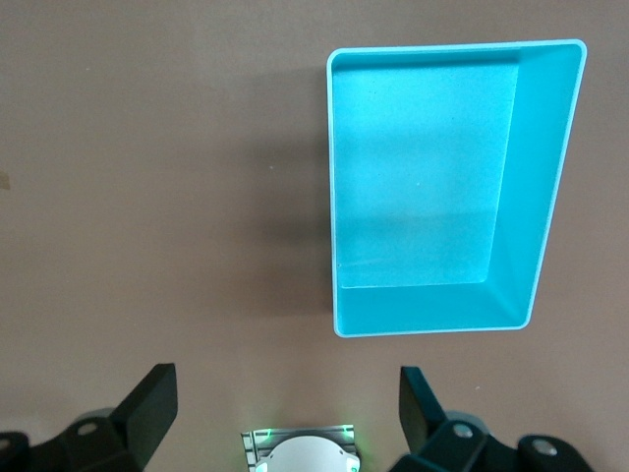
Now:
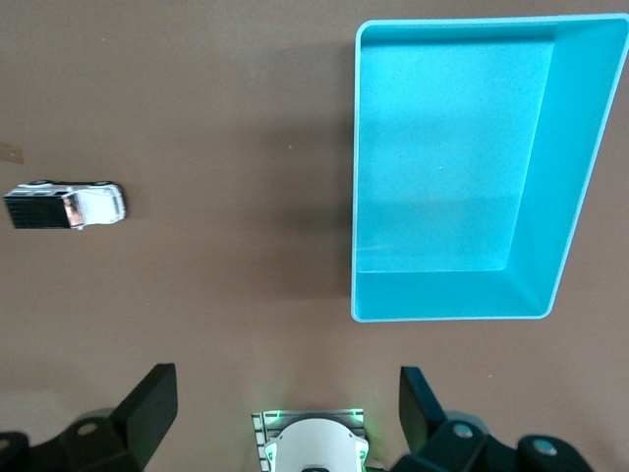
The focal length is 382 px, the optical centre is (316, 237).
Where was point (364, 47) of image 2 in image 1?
[336, 72]
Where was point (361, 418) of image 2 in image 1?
[351, 434]
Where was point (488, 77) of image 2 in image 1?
[459, 97]
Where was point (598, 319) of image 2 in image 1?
[579, 327]
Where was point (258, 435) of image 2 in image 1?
[249, 454]
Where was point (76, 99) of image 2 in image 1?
[61, 126]
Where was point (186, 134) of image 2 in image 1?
[169, 157]
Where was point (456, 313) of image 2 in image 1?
[437, 326]
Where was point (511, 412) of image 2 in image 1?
[501, 424]
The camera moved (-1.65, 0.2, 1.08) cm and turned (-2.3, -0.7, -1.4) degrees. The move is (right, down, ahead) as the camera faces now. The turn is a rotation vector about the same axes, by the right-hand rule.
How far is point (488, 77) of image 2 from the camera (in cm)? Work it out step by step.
Same point in image 1: (459, 97)
Lens distortion: small
Without the rotation = (459, 97) rotated by (2.3, 0.7, 1.4) degrees = (470, 82)
Shift in x = 470 - 488 = -18 px
Pixels from centre = 470 - 316 = 154 px
Depth = (focal length * move right - pixels from centre * move ahead) / shift = (382 * (-1.65) - 154 * 1.08) / (-18) = (-630.3 - 166.32) / (-18) = -796.62 / (-18) = 44.3 cm
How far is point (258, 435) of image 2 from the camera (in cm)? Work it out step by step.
Same point in image 1: (249, 454)
Lens distortion: small
Without the rotation = (249, 454) rotated by (2.3, 0.7, 1.4) degrees = (250, 432)
Shift in x = 250 - 258 = -8 px, too small to triangulate
Estimated depth ~ 69.4 cm
